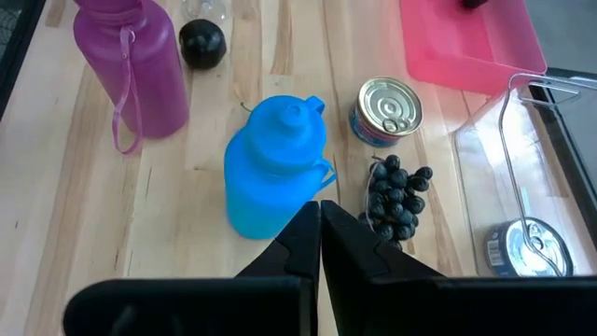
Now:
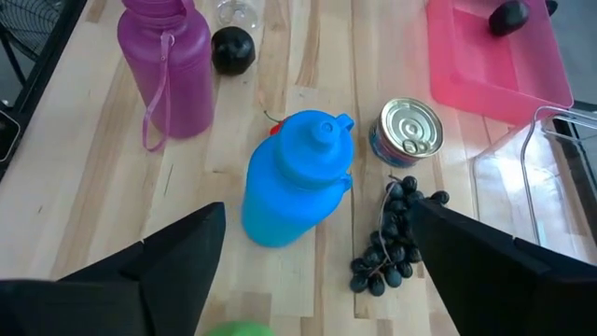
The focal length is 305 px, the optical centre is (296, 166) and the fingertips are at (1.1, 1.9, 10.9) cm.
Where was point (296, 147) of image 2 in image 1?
[266, 133]
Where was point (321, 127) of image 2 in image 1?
[288, 111]
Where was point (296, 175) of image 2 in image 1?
[269, 163]
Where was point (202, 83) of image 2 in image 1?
[172, 79]
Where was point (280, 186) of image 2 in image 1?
[256, 175]
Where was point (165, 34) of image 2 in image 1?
[124, 30]
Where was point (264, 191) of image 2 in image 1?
[243, 183]
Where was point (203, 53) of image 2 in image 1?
[168, 48]
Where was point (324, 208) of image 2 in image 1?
[304, 193]
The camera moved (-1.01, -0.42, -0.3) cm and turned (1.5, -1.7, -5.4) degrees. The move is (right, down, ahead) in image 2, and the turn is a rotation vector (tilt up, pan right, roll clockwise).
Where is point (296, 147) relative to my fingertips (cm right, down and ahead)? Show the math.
Match in image 1: (266, 133)
Lens distortion: small
Without the rotation = (266, 133) rotated by (-1.5, 1.7, 5.4) degrees = (278, 139)
Parallax in x = 278 - 296 = -18 px
Pixels from centre = 278 - 296 = -18 px
Depth = (focal length * move right - pixels from centre * move ahead) / parallax = (305 * (-1.01) - (-18) * (-0.3)) / (-18) = (-308.05 - 5.4) / (-18) = -313.45 / (-18) = 17.4 cm
Right of the camera = (x - centre x) * depth / focal length = (296 - 296) * 17.4 / 305 = 0.0 cm
Down from the camera = (y - centre y) * depth / focal length = (147 - 166) * 17.4 / 305 = -1.1 cm
Offset = (right, down, depth) - fingertips = (0.0, -1.1, 17.4) - (1.1, 1.9, 10.9) = (-1.1, -3.0, 6.5) cm
Between the fingers? no
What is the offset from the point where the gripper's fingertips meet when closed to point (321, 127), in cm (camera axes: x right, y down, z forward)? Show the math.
Match in image 1: (288, 111)
Lens distortion: small
Without the rotation = (288, 111) rotated by (-1.5, 1.7, 5.4) degrees = (302, 119)
Parallax in x = 302 - 321 = -19 px
Pixels from centre = 302 - 296 = 6 px
Depth = (focal length * move right - pixels from centre * move ahead) / parallax = (305 * (-1.01) - 6 * (-0.3)) / (-19) = (-308.05 - (-1.8)) / (-19) = -306.25 / (-19) = 16.1 cm
Right of the camera = (x - centre x) * depth / focal length = (321 - 296) * 16.1 / 305 = 1.3 cm
Down from the camera = (y - centre y) * depth / focal length = (127 - 166) * 16.1 / 305 = -2.1 cm
Offset = (right, down, depth) - fingertips = (1.3, -2.1, 16.1) - (1.1, 1.9, 10.9) = (0.2, -4.0, 5.2) cm
Between the fingers? no
